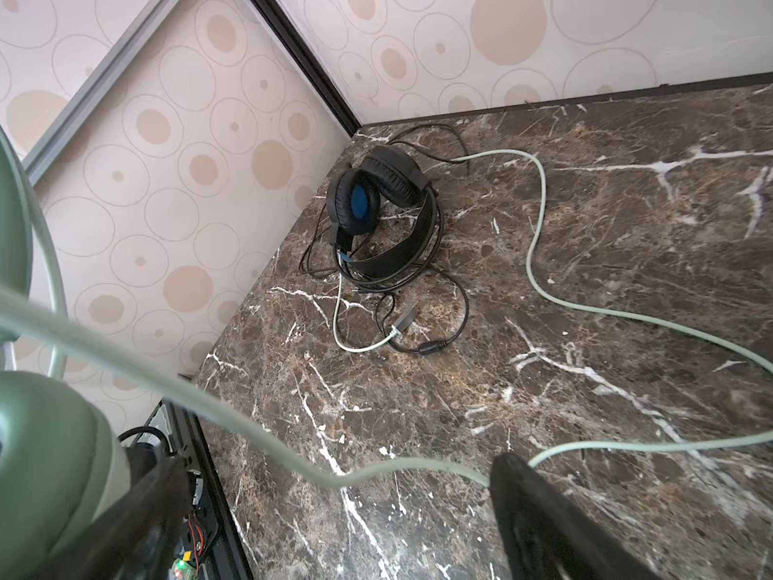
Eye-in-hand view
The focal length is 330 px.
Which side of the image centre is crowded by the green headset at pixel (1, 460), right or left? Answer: Left.
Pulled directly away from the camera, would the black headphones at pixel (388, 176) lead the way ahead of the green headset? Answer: Yes.
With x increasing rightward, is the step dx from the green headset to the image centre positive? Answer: Yes.
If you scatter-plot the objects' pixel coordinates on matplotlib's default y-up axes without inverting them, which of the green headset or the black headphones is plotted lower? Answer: The black headphones.
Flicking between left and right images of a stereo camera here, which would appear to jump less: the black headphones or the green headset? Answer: The black headphones.
